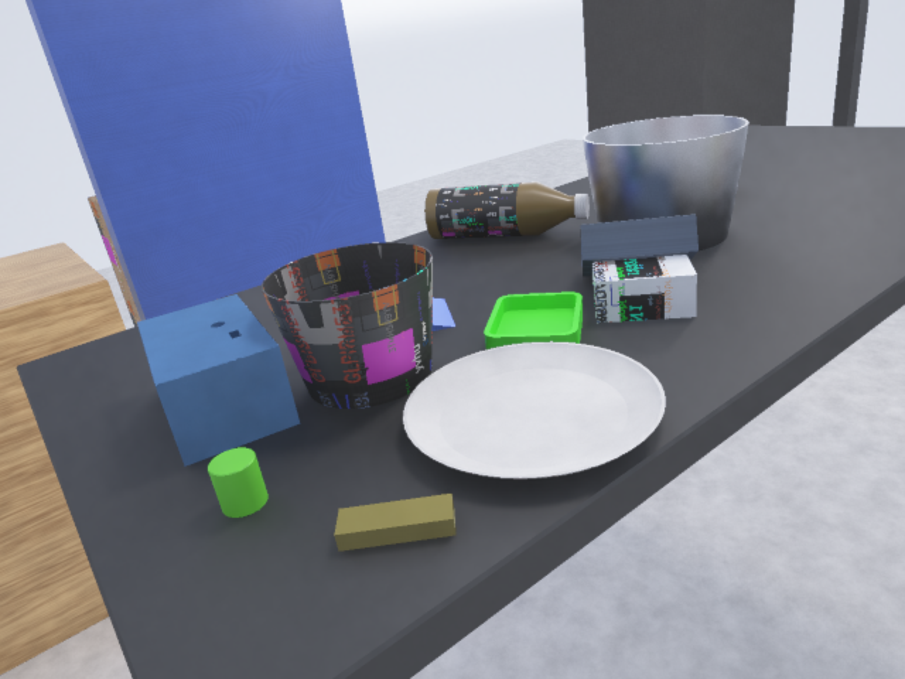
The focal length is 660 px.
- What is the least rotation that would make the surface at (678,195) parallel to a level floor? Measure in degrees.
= 82
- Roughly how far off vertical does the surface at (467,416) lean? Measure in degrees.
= 90
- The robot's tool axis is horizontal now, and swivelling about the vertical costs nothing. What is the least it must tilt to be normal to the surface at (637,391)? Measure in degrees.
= 66
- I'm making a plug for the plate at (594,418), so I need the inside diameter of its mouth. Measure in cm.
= 16.6
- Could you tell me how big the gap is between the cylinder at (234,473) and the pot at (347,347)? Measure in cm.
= 9.1
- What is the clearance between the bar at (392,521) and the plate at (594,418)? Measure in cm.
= 1.6
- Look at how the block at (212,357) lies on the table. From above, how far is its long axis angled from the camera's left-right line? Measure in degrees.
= 61
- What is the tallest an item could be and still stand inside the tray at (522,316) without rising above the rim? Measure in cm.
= 1.4
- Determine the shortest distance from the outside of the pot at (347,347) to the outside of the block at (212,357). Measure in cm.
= 0.9
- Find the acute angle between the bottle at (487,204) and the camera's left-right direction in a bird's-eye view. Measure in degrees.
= 19
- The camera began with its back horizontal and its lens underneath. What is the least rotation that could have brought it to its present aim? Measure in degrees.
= 66
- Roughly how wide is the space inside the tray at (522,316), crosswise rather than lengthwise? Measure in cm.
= 6.6
